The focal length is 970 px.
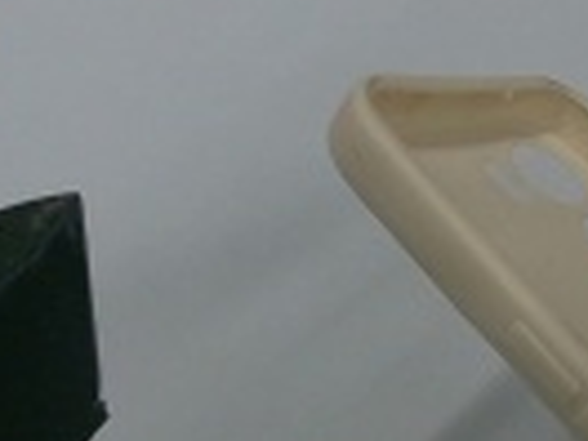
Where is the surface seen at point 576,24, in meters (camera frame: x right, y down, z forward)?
(0.100, -0.069, 0.333)

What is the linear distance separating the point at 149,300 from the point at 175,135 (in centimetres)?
6.0

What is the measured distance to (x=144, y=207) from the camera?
292 mm

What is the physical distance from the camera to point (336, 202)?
0.953 feet

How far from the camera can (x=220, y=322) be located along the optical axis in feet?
0.877

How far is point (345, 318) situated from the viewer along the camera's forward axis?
0.877 ft

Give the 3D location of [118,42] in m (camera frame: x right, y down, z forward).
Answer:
(-0.059, -0.061, 0.333)

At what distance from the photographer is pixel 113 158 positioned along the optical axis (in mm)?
303

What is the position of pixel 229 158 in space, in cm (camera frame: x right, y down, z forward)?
(-1.9, -1.9, 30.2)

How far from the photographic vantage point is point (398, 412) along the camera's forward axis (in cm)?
25.0

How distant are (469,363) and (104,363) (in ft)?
0.317

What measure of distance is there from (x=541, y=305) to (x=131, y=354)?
15.0 centimetres

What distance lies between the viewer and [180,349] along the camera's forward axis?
26.3 centimetres

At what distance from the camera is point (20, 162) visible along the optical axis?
30.3 cm

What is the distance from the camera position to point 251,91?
0.319 metres

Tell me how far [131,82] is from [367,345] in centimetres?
12.3
